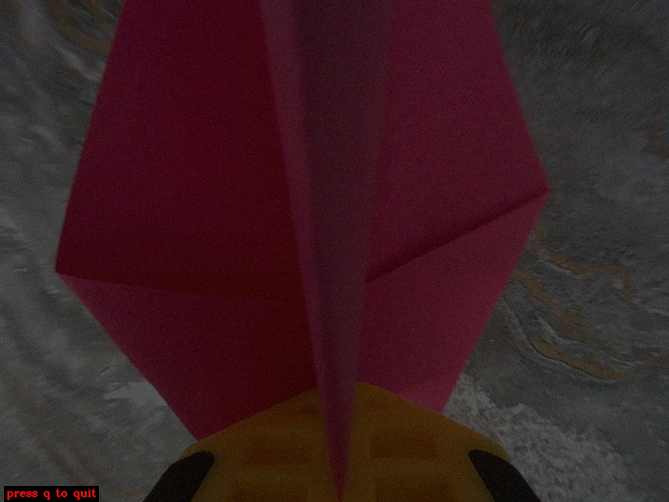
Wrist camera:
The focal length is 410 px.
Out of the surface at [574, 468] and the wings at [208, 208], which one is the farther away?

the surface at [574, 468]

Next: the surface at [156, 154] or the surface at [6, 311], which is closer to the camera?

the surface at [156, 154]

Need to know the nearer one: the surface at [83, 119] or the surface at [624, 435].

the surface at [83, 119]

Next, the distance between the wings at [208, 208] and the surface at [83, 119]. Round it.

0.04 metres

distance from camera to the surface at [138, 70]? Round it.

0.07 metres

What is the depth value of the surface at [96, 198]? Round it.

0.07 metres

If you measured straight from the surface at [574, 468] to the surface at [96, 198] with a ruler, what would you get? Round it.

0.13 metres

